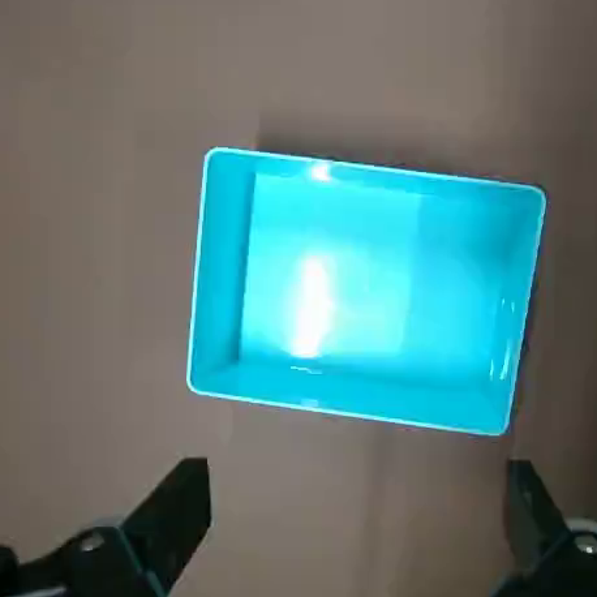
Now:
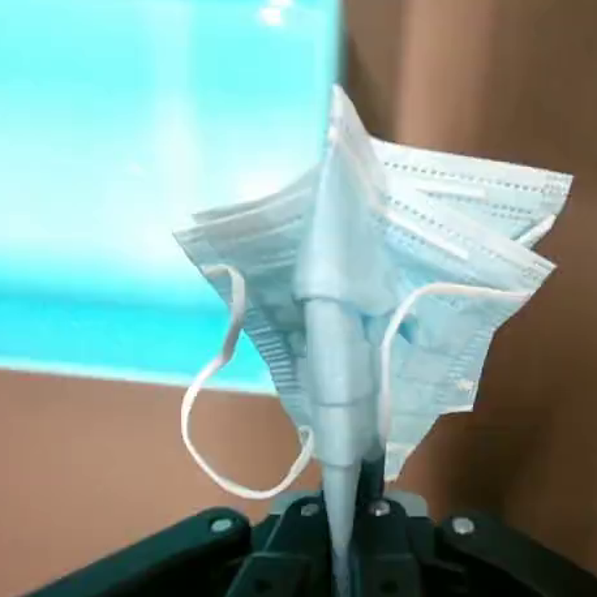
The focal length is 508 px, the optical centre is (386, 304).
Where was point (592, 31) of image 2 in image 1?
out of view
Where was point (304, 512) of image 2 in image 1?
on the gripper
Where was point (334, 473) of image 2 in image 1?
moved
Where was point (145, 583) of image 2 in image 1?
on the gripper
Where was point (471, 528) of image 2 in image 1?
on the gripper
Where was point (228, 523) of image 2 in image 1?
on the gripper
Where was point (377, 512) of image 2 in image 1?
on the gripper
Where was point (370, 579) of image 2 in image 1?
on the gripper
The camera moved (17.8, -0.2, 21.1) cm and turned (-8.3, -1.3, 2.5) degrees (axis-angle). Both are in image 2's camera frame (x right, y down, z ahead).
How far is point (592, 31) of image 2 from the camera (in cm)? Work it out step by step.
In image 1: out of view, so can't triangulate
Depth by eye: about 32.3 cm
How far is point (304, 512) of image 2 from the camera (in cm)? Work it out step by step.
In image 1: it moves with the camera, so can't triangulate
Depth by eye: about 10.8 cm
